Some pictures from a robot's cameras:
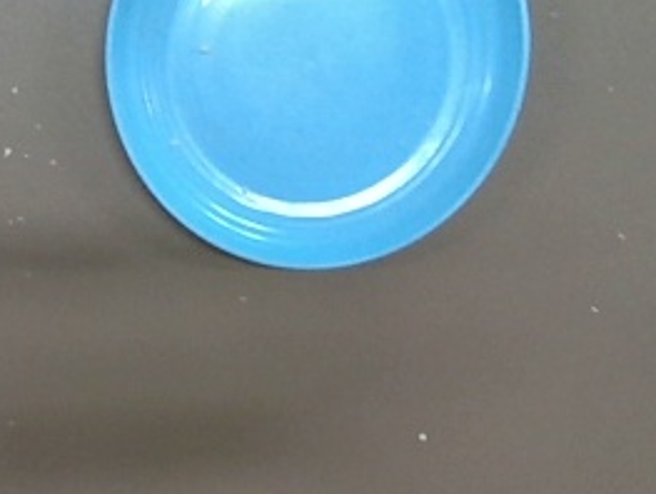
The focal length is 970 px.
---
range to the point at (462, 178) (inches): 19.4
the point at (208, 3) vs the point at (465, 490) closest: point at (208, 3)
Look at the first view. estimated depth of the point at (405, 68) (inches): 19.4
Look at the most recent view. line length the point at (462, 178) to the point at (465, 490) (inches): 7.2
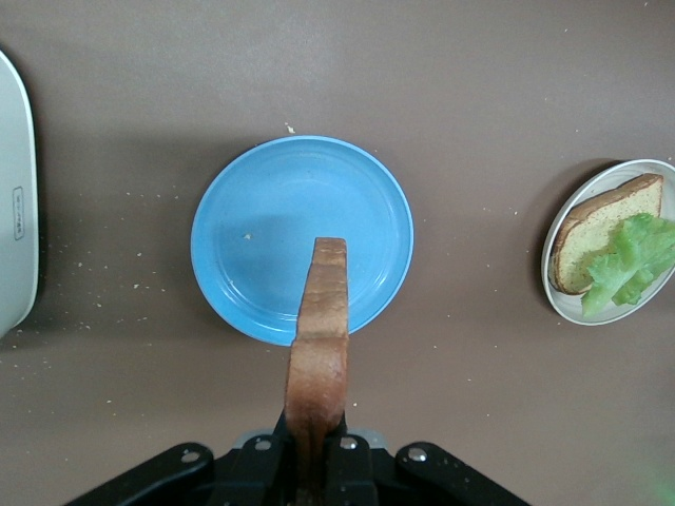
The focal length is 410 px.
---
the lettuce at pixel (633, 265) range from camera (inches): 17.1
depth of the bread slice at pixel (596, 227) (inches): 17.1
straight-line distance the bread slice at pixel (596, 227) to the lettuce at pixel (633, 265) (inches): 2.2
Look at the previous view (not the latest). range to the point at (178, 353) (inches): 19.9
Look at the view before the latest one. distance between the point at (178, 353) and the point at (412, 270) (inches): 5.1
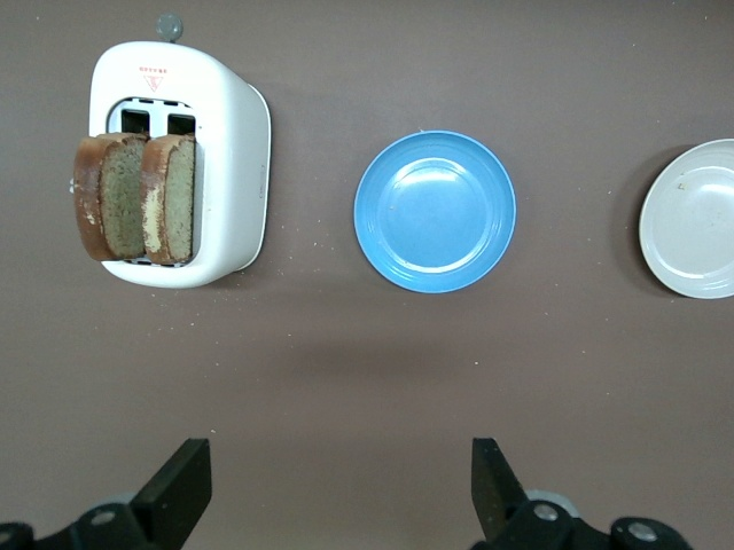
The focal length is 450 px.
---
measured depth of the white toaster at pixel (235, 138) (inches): 16.2
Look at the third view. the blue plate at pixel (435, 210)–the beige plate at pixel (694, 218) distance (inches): 13.0
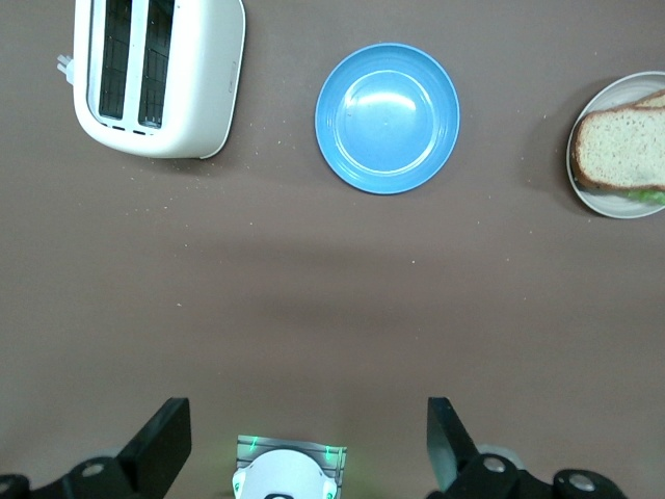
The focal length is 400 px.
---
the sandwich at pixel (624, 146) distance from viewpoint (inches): 21.8
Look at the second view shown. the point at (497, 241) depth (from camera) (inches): 17.4
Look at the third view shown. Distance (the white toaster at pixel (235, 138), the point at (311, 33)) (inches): 8.1
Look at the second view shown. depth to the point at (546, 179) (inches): 16.8
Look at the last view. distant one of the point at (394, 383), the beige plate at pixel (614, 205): point at (394, 383)
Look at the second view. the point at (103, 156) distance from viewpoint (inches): 12.5
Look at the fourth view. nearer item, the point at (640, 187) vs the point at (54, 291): point at (640, 187)
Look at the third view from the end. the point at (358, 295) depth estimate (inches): 16.0
